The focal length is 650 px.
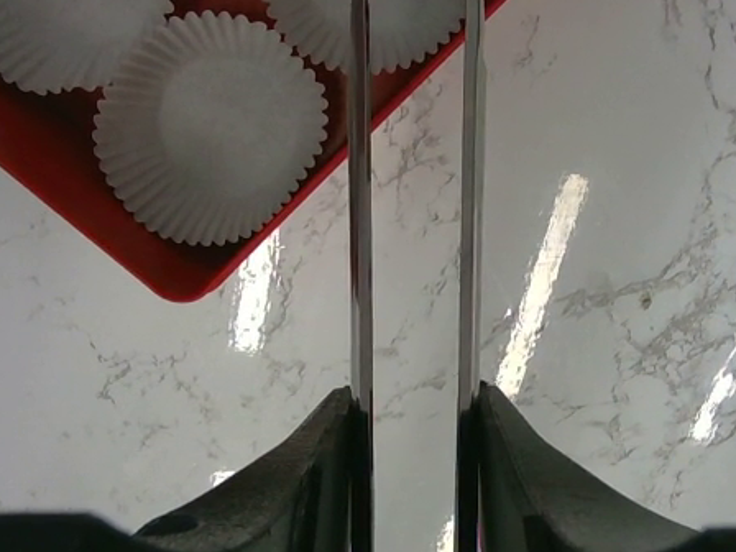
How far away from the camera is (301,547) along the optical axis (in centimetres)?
7.6

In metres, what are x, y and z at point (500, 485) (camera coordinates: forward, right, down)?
(0.094, 0.020, 0.032)

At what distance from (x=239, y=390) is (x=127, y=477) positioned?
0.08 metres

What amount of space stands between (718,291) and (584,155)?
89 millimetres

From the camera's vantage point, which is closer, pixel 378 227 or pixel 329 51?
pixel 329 51

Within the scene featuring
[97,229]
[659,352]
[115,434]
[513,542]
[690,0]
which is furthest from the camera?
[115,434]

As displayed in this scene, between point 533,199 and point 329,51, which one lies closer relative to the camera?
point 329,51

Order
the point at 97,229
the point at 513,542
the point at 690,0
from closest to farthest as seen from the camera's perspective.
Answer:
the point at 513,542 → the point at 97,229 → the point at 690,0

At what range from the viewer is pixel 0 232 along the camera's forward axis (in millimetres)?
272

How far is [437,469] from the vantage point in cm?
30.6

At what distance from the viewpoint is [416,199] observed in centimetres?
26.1

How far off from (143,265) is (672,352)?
224 mm

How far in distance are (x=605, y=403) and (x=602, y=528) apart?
0.787 ft

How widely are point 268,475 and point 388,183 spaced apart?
7.09 inches

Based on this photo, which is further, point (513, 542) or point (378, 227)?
point (378, 227)

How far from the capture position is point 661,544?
5.9 centimetres

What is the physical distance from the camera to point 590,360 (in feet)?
0.93

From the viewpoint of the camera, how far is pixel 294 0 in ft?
0.71

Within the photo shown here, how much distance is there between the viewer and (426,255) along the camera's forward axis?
0.27 meters

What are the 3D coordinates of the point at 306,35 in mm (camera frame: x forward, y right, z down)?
(218, -20, -78)

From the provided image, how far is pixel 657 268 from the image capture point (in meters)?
0.27

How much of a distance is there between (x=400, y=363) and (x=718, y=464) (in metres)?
0.17

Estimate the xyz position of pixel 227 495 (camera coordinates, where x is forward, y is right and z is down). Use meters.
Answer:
(0.086, -0.019, 0.029)
